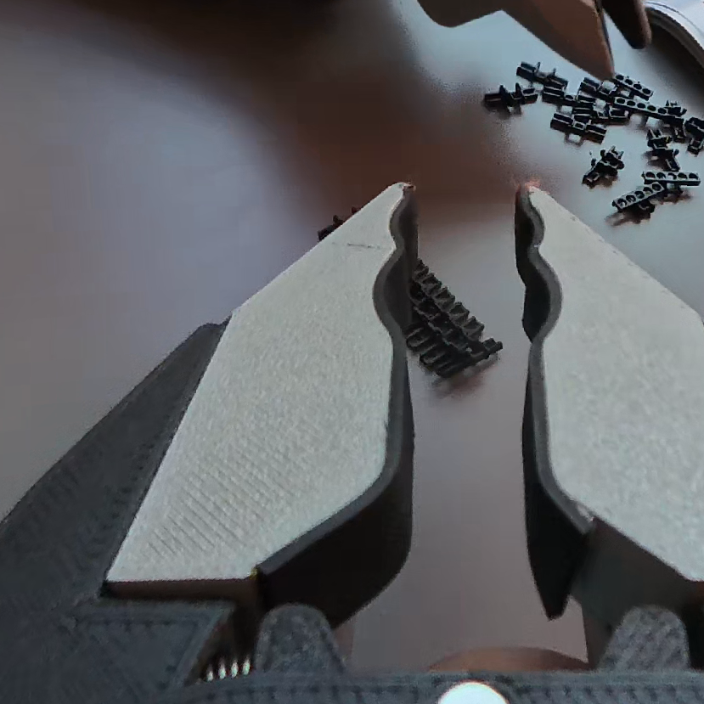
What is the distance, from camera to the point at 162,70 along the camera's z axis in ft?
0.834

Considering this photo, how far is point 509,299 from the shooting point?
20.5 centimetres

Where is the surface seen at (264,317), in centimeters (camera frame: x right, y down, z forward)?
(-1.1, -0.6, 10.0)

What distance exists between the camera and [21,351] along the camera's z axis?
0.660 feet

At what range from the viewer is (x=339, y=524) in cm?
7.2

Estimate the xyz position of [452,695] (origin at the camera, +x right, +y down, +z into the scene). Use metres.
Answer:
(0.008, 0.025, 0.056)

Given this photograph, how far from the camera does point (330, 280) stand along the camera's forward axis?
0.106 metres

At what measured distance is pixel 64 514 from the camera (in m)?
0.078

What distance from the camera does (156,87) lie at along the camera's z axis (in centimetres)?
25.0

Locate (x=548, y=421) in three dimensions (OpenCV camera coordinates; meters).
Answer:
(0.024, 0.008, 0.079)

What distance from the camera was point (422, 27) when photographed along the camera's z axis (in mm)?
269

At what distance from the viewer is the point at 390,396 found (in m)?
0.086
